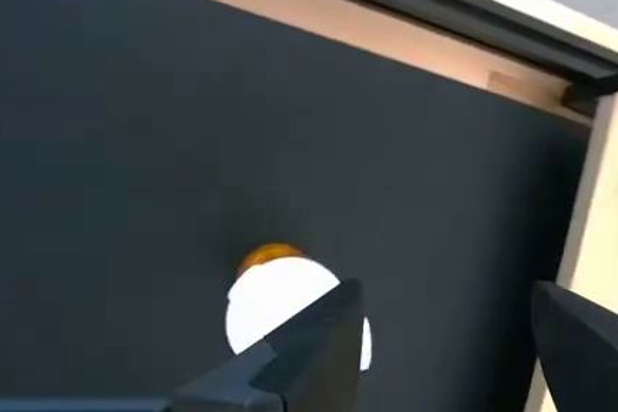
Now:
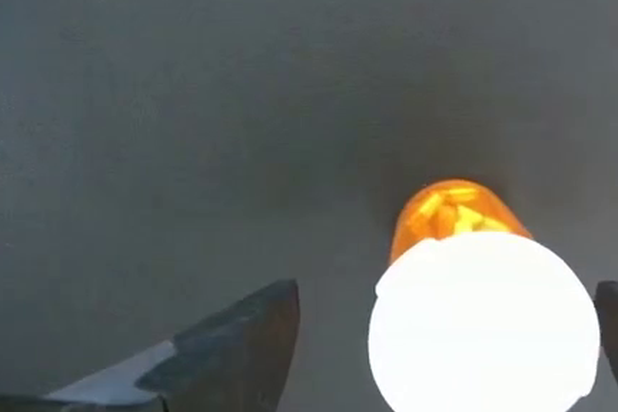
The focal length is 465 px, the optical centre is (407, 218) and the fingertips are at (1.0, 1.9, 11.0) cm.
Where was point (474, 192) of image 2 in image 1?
[284, 245]
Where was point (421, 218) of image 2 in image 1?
[253, 259]
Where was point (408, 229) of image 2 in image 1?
[245, 266]
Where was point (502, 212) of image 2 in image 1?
[298, 253]
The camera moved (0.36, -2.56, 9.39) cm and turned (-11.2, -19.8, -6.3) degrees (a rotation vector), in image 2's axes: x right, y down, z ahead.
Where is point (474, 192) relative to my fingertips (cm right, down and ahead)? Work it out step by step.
Match in image 1: (284, 245)
Lens distortion: small
With the camera's turn undone = (284, 245) rotated by (11.2, 19.8, 6.3) degrees = (450, 149)
Parallax in y = 149 - 192 = -43 px
Pixels from centre = 149 - 218 = -69 px
Depth = (focal length * move down - pixels from centre * move ahead) / parallax = (465 * (-2.56) - (-69) * 9.39) / (-43) = (-1190.4 - (-647.91)) / (-43) = -542.49 / (-43) = 12.6 cm
Right of the camera = (x - centre x) * depth / focal length = (474 - 407) * 12.6 / 465 = 1.8 cm
Down from the camera = (y - centre y) * depth / focal length = (192 - 218) * 12.6 / 465 = -0.7 cm
From the fingertips = (right, down, depth) - fingertips = (1.8, -0.7, 12.6) - (1.0, 1.9, 11.0) = (0.8, -2.6, 1.6) cm
Between the fingers? no
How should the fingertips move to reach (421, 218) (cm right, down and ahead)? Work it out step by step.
Match in image 1: (253, 259)
Lens distortion: small
With the camera's turn undone = (253, 259) rotated by (11.2, 19.8, 6.3) degrees = (420, 160)
Parallax in y = 160 - 218 = -58 px
Pixels from centre = 160 - 218 = -58 px
Depth = (focal length * move down - pixels from centre * move ahead) / parallax = (465 * (-2.56) - (-58) * 9.39) / (-58) = (-1190.4 - (-544.62)) / (-58) = -645.78 / (-58) = 11.1 cm
Right of the camera = (x - centre x) * depth / focal length = (421 - 407) * 11.1 / 465 = 0.3 cm
Down from the camera = (y - centre y) * depth / focal length = (218 - 218) * 11.1 / 465 = 0.0 cm
From the fingertips = (right, down, depth) - fingertips = (0.3, 0.0, 11.1) - (1.0, 1.9, 11.0) = (-0.7, -1.9, 0.1) cm
Between the fingers? maybe
